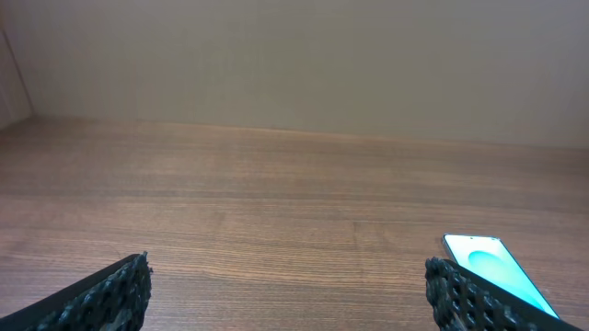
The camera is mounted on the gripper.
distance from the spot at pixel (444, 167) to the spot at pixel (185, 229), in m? 0.440 m.
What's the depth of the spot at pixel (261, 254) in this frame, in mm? 329 mm.
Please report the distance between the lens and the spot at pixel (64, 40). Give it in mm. 563 mm.
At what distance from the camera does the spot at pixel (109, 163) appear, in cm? 48.0 cm.
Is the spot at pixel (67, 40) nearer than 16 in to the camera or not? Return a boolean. False
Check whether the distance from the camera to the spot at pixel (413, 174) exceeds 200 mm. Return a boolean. True
